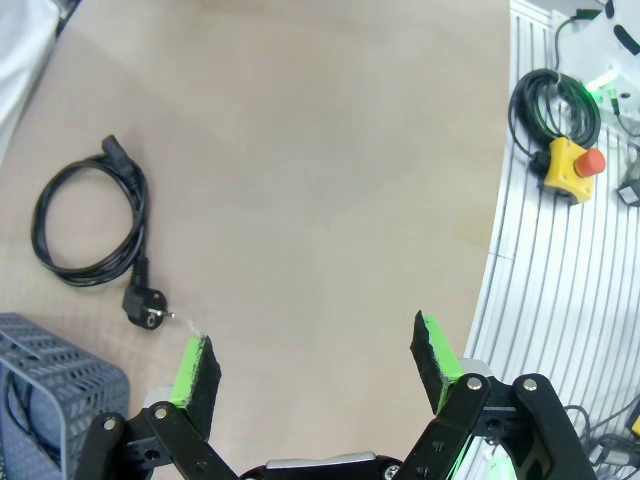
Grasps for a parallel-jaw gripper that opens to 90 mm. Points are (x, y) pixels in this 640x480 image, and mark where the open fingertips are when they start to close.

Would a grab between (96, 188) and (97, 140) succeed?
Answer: Yes

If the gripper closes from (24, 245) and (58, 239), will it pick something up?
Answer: Yes

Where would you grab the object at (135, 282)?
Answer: [[81, 297], [86, 256]]

